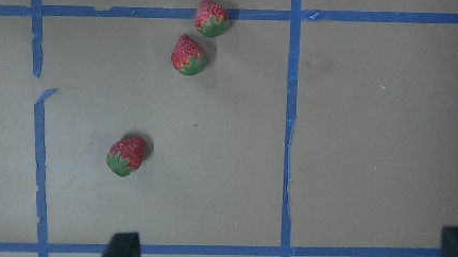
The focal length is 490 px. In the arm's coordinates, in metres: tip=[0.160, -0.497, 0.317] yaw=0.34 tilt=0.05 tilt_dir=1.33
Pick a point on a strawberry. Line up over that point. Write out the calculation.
Strawberry: at (211, 21)
Spot straight below the gripper: (258, 101)
Offset right in the image ≈ -0.039 m
Offset up in the image ≈ 0.079 m
Image right, in the arm's axes = (cos(yaw), sin(yaw)) = (cos(0.34), sin(0.34)) = (0.943, 0.333)
Image up, in the arm's axes = (-sin(yaw), cos(yaw)) = (-0.333, 0.943)
Move = offset right × image right + offset up × image up = -0.039 × (0.943, 0.333) + 0.079 × (-0.333, 0.943) = (-0.063, 0.062) m
Target = tip + move = (0.160, -0.497) + (-0.063, 0.062) = (0.097, -0.435) m
Length of the move = √((-0.063)² + 0.062²) = 0.088 m
Lined up before moving (within 0.02 m)? 0.088 ≥ 0.02, so no
